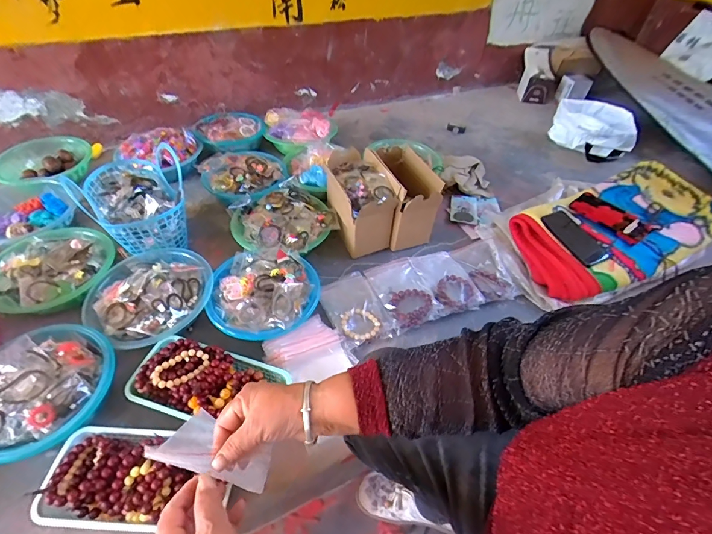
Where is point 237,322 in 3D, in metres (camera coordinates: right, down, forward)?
(-0.215, 0.101, 0.671)

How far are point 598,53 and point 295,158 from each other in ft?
4.60

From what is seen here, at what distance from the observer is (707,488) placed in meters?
0.18

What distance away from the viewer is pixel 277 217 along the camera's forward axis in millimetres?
879

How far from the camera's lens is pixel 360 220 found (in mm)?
844

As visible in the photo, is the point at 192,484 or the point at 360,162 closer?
the point at 192,484

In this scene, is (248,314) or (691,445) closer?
(691,445)

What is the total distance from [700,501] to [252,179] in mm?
987

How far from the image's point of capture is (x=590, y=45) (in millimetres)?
1529

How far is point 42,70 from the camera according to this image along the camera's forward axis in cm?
104.5

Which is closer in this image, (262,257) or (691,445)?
(691,445)

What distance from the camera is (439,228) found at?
103.9 centimetres

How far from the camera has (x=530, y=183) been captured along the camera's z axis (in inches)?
47.79

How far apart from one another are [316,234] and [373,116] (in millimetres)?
801

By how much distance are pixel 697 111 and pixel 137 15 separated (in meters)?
1.95

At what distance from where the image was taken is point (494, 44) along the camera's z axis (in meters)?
1.71

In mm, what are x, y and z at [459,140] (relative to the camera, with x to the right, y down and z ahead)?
(384, -470, 1372)

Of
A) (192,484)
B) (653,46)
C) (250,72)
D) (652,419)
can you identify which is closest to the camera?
(652,419)

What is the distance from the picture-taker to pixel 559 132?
131.6 cm

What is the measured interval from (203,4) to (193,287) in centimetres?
92.5

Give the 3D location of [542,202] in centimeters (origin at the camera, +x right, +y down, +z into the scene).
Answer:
(52.4, -18.3, 103.7)

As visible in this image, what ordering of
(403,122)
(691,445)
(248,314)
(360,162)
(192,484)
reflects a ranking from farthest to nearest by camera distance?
1. (403,122)
2. (360,162)
3. (248,314)
4. (192,484)
5. (691,445)

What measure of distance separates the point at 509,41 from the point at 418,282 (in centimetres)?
147.5
